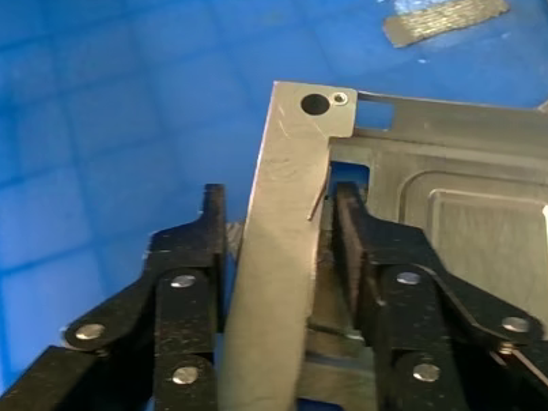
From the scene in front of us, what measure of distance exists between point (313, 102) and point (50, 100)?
103mm

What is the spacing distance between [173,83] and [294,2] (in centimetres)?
6.3

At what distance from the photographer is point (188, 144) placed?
20.5cm

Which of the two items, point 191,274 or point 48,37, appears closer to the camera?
point 191,274

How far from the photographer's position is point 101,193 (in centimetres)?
19.6

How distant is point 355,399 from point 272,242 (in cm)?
4.3

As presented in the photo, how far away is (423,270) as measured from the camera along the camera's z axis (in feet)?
0.401

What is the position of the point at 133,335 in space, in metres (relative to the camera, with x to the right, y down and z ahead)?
(-0.026, 0.024, 0.107)

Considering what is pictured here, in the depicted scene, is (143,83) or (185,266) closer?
(185,266)

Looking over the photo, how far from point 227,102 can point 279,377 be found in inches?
4.38

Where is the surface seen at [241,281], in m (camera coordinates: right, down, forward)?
(-0.008, 0.018, 0.146)

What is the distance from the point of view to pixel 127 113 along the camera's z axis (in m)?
0.212

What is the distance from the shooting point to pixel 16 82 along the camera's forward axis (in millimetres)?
221

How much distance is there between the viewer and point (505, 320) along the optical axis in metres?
0.109

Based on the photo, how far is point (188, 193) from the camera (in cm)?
19.6

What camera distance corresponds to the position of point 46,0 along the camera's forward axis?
0.797ft

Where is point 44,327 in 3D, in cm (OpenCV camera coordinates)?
(-6.9, 3.6, 17.4)

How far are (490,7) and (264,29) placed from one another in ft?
0.291

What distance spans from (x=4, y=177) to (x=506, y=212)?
0.164 m

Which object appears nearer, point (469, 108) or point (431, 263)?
point (431, 263)

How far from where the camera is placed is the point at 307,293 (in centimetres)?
14.5
